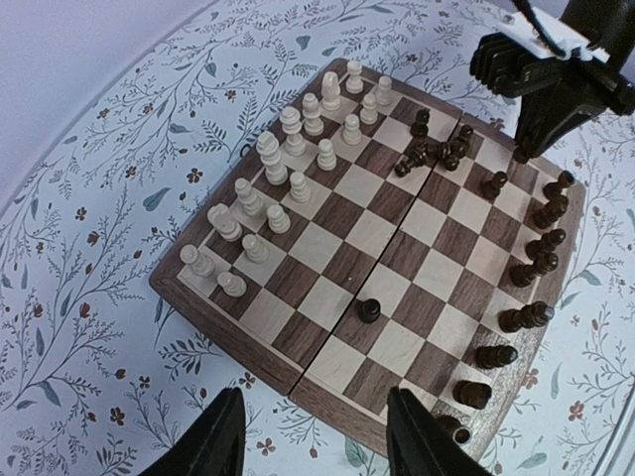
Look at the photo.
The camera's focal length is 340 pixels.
The Euclidean distance from the gripper fingertips to the board @ [415, 242] is 6.8 inches.
Measured from the fingertips in the gripper frame, the dark pawn @ [563, 178] lies 7.9 inches right, 1.2 inches up and 6.2 inches forward.
